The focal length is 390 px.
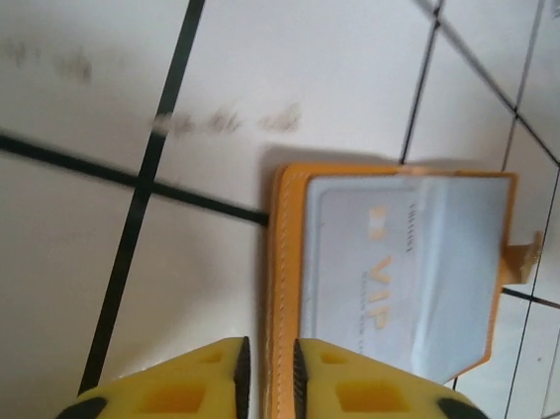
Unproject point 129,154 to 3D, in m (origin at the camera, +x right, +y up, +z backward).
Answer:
(-0.034, 0.012, -0.087)

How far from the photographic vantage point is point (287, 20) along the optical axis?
113mm

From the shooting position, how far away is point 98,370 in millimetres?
88

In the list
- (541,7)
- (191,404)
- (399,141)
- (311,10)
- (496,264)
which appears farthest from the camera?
(541,7)

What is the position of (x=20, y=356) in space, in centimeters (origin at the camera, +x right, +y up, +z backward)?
(-5.3, -3.0, -7.7)

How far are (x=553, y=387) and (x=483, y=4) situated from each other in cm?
34.6

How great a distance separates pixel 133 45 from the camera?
0.085m

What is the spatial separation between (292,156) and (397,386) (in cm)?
7.2

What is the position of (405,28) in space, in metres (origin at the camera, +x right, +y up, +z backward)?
(0.047, 0.069, -0.150)

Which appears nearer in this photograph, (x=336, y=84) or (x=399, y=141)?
(x=336, y=84)

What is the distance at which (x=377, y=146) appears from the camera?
147 millimetres

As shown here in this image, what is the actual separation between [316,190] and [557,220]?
280 millimetres

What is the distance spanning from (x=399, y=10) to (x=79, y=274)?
139 millimetres

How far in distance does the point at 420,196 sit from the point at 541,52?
0.545ft

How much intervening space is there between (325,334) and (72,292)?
0.078m

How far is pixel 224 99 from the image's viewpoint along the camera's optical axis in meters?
0.102

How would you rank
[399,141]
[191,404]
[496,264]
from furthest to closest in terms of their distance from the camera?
[496,264], [399,141], [191,404]

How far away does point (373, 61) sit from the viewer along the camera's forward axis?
5.50 inches

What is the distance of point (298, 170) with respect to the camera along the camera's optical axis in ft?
0.371

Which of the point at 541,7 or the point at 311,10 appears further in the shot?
the point at 541,7

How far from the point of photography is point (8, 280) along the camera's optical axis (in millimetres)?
74

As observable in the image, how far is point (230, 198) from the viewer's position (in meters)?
0.107
